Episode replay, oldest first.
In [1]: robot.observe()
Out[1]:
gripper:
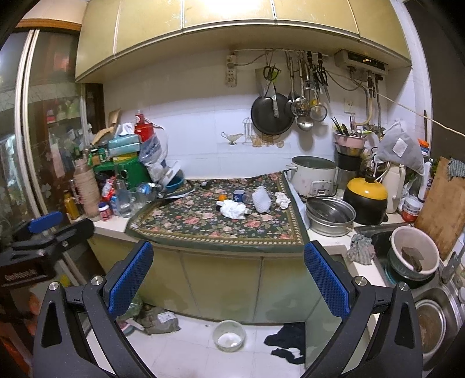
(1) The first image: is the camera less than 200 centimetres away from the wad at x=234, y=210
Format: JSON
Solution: {"answer": true}
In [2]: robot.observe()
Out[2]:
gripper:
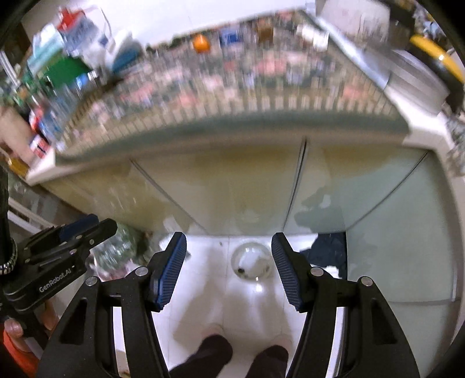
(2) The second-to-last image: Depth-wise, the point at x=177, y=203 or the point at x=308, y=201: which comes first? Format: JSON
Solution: {"answer": "point at x=308, y=201"}
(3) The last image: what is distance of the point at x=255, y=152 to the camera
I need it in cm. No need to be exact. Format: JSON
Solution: {"answer_cm": 28}
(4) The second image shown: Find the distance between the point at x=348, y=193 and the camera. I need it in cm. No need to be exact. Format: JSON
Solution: {"answer_cm": 38}
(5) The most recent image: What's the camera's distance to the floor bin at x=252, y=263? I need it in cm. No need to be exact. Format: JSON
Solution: {"answer_cm": 79}
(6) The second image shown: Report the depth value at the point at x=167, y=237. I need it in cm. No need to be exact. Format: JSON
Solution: {"answer_cm": 90}
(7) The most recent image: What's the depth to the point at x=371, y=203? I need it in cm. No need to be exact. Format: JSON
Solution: {"answer_cm": 43}
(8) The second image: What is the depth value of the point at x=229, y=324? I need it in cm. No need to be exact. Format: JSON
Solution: {"answer_cm": 68}
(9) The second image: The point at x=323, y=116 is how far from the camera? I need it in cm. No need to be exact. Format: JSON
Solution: {"answer_cm": 18}
